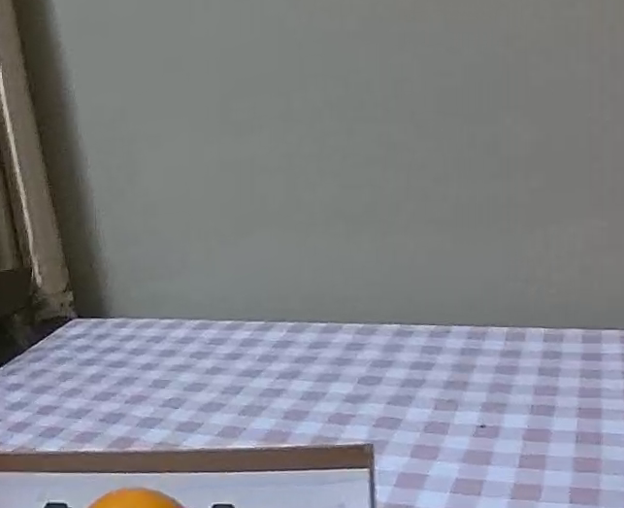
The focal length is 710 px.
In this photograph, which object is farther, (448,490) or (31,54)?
(31,54)

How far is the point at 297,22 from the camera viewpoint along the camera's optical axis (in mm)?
583

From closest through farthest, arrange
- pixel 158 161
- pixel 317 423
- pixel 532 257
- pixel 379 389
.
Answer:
pixel 317 423, pixel 379 389, pixel 532 257, pixel 158 161

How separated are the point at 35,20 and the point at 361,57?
0.345m

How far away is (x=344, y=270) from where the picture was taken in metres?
0.619

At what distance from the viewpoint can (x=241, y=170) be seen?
0.635 metres

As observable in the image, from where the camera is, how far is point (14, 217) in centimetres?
68.0

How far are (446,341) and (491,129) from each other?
6.46 inches

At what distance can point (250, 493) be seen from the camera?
0.290m

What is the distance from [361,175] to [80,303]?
0.341 meters

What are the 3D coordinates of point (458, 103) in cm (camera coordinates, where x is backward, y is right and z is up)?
(-55.0, 11.7, 11.7)

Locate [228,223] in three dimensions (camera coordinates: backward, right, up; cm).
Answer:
(-65.4, -7.5, 2.7)

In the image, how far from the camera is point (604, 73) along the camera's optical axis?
50.0cm

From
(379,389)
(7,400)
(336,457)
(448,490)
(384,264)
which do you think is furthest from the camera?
(384,264)

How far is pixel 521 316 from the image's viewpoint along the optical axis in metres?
0.567

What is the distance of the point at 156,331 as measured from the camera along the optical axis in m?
0.613

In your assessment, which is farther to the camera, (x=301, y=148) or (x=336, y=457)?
(x=301, y=148)

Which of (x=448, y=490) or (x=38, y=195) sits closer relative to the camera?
(x=448, y=490)

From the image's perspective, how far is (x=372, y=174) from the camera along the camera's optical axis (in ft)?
1.936

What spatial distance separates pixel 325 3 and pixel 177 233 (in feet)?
0.844

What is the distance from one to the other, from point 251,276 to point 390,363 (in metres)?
0.205

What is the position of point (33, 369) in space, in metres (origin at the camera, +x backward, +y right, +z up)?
(-0.553, -0.225, -0.093)

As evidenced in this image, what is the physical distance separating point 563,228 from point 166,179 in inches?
14.06
